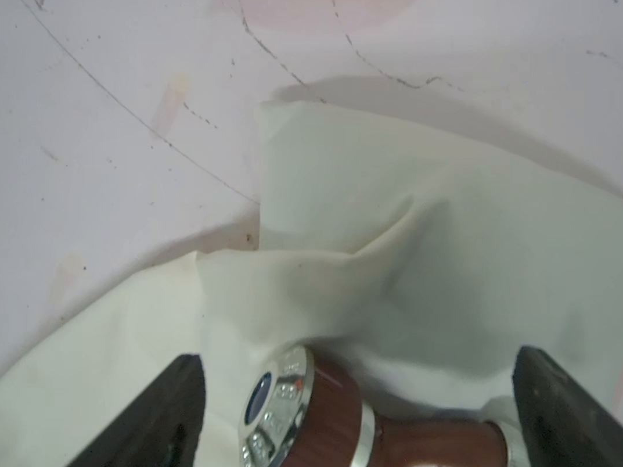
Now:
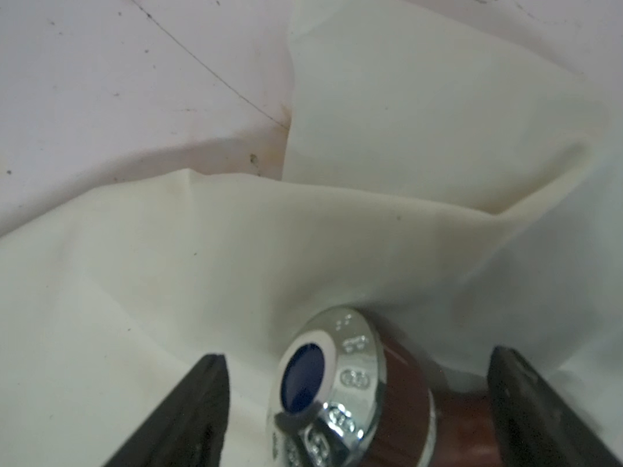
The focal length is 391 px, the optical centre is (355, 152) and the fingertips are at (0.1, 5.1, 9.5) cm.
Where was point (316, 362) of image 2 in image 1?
[267, 385]
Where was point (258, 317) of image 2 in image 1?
[242, 357]
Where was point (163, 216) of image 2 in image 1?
[180, 288]
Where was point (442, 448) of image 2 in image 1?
[377, 463]
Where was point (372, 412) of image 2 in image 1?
[295, 417]
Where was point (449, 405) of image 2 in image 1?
[388, 428]
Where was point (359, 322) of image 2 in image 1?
[300, 353]
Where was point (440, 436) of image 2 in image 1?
[375, 452]
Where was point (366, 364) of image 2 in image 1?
[296, 382]
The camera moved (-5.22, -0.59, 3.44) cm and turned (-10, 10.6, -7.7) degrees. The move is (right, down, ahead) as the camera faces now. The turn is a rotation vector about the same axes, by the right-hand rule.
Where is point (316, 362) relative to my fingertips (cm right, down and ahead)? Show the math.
Match in image 1: (267, 385)
Lens distortion: small
Without the rotation = (267, 385) rotated by (10, -10.6, 7.7) degrees = (171, 294)
Parallax in x = 171 - 316 = -145 px
Pixels from centre = 171 - 355 = -184 px
Depth = (focal length * move right - pixels from centre * move ahead) / parallax = (391 * (-5.22) - (-184) * 3.44) / (-145) = (-2041.02 - (-632.96)) / (-145) = -1408.06 / (-145) = 9.7 cm
Right of the camera ≈ -1.0 cm
Down from the camera ≈ 4.9 cm
From the fingertips = (right, down, depth) - fingertips = (-1.0, 4.9, 9.7) - (0.1, 5.1, 9.5) = (-1.1, -0.2, 0.2) cm
Would the fingertips close on that exact spot? yes
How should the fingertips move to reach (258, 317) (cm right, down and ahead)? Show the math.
Match in image 1: (242, 357)
Lens distortion: small
Without the rotation = (242, 357) rotated by (10, -10.6, 7.7) degrees = (147, 267)
Parallax in x = 147 - 258 = -111 px
Pixels from centre = 147 - 355 = -208 px
Depth = (focal length * move right - pixels from centre * move ahead) / parallax = (391 * (-5.22) - (-208) * 3.44) / (-111) = (-2041.02 - (-715.52)) / (-111) = -1325.5 / (-111) = 11.9 cm
Right of the camera ≈ -3.0 cm
Down from the camera ≈ 4.7 cm
From the fingertips = (right, down, depth) - fingertips = (-3.0, 4.7, 11.9) - (0.1, 5.1, 9.5) = (-3.1, -0.4, 2.4) cm
Would the fingertips close on that exact spot? no
